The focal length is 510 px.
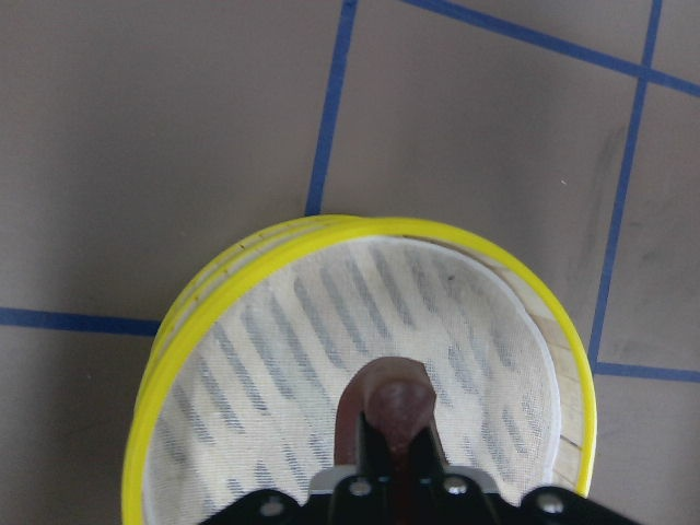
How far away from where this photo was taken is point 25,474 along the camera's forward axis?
0.292 m

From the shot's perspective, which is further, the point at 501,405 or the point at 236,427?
the point at 501,405

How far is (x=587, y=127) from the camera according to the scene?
38.4 centimetres

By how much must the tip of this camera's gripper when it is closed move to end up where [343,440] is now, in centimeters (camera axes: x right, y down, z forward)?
(-1.6, 0.7, 2.5)

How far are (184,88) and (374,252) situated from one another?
15.7 centimetres

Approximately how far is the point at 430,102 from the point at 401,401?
0.240 m

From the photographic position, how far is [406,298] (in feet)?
0.842

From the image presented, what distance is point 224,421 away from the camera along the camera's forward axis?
23.3 centimetres

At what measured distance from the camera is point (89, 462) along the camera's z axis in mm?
302

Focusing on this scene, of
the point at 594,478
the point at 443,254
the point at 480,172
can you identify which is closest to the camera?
the point at 443,254

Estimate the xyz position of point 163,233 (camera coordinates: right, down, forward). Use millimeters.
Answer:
(-113, -19, 303)

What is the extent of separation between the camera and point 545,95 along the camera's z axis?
14.62 inches

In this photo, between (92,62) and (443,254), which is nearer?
(443,254)

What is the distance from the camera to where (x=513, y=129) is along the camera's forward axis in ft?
1.200

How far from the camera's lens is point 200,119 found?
30.4cm

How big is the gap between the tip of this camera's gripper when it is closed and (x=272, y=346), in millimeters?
94

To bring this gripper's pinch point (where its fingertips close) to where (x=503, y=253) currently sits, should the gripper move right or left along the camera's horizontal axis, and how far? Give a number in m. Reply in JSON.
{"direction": "right", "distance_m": 0.060}

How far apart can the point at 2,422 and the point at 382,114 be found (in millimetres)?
294

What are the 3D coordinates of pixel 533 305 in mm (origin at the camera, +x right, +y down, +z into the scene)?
(94, 21, 264)

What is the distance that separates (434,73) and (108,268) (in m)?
0.243

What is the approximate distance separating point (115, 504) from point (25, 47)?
269 millimetres

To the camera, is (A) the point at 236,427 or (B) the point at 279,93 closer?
(A) the point at 236,427

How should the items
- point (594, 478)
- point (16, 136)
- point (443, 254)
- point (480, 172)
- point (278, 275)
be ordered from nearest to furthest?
point (278, 275)
point (443, 254)
point (16, 136)
point (480, 172)
point (594, 478)

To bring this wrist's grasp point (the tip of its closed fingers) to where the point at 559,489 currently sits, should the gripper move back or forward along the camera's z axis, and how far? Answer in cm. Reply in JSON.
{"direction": "back", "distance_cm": 5.2}

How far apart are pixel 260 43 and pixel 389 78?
86 millimetres

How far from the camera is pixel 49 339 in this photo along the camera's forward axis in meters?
0.290

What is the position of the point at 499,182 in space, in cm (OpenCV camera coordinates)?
(10.5, -5.9, 36.5)
